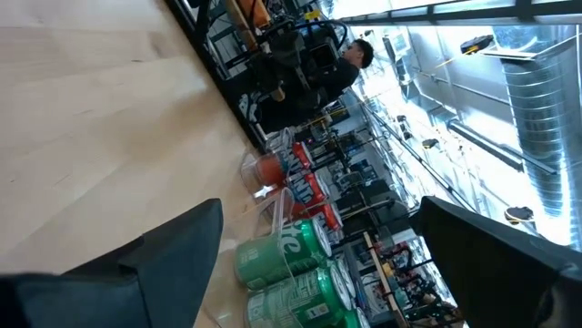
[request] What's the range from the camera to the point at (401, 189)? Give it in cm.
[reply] 464.3
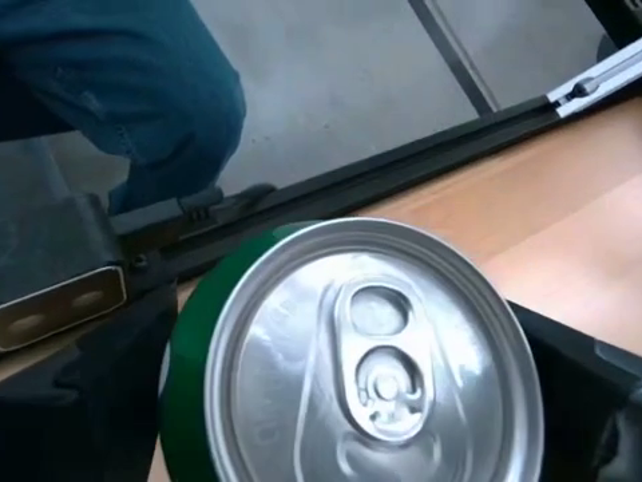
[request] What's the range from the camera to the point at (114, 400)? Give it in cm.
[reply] 7.4
